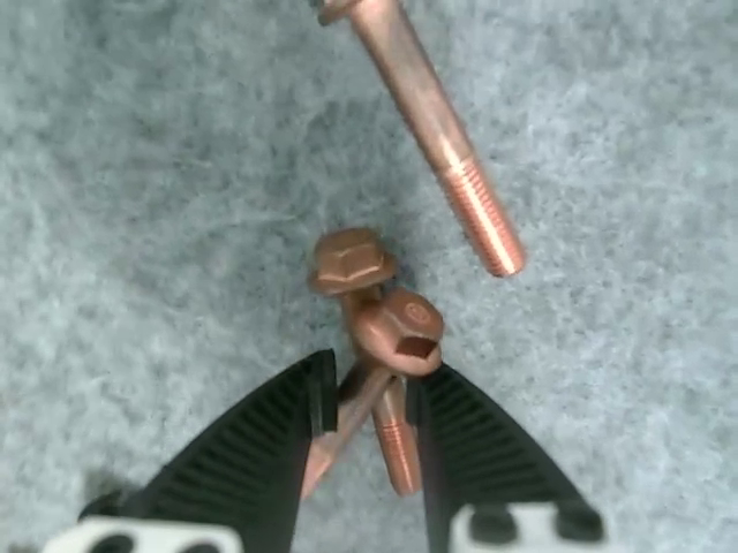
| which farther the crossed bolts seen at 392,334 or pixel 245,386 | pixel 245,386 |
| camera depth of pixel 180,283 | 5.2 inches |
| pixel 352,31 camera distance | 4.4 inches |
| pixel 288,432 vs pixel 656,362 farther | pixel 656,362 |
| pixel 685,131 depth (from camera) | 4.6 inches |
| pixel 141,98 depth estimate | 4.6 inches |
